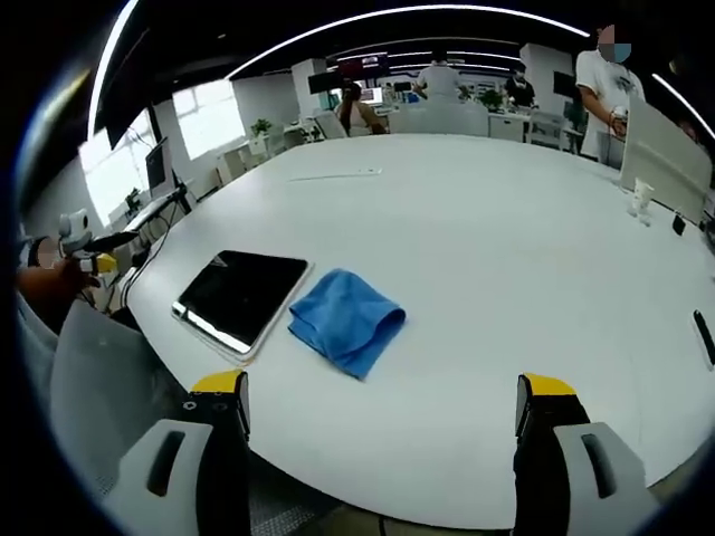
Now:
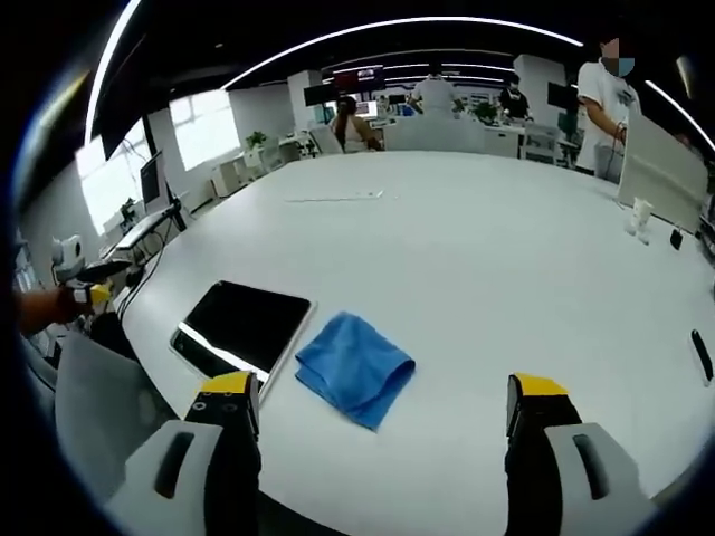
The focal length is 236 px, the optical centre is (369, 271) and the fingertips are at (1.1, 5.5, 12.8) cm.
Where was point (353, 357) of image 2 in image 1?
[345, 306]
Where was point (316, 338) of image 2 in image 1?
[310, 292]
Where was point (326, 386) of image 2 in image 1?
[317, 334]
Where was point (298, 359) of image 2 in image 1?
[292, 311]
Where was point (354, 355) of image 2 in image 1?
[346, 305]
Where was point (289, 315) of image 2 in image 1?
[287, 276]
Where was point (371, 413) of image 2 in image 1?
[360, 362]
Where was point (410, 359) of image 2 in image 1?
[400, 308]
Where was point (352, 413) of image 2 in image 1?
[340, 361]
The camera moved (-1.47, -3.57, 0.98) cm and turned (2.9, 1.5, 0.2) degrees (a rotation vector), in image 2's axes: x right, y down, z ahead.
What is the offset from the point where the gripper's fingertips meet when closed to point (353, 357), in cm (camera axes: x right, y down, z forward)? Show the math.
Same point in image 1: (345, 306)
Lens distortion: too large to triangulate
Depth: about 21.4 cm
Right of the camera: about -1.6 cm
Down from the camera: about 8.2 cm
From the fingertips = (right, down, depth) - fingertips = (-1.6, 8.2, 21.4) - (1.1, 5.5, 12.8) = (-2.7, 2.7, 8.6) cm
Between the fingers? no
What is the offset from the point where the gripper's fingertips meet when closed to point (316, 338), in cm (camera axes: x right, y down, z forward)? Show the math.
Same point in image 1: (310, 292)
Lens distortion: too large to triangulate
Depth: about 24.4 cm
Right of the camera: about -5.8 cm
Down from the camera: about 7.3 cm
From the fingertips = (right, down, depth) - fingertips = (-5.8, 7.3, 24.4) - (1.1, 5.5, 12.8) = (-6.9, 1.8, 11.6) cm
Between the fingers? no
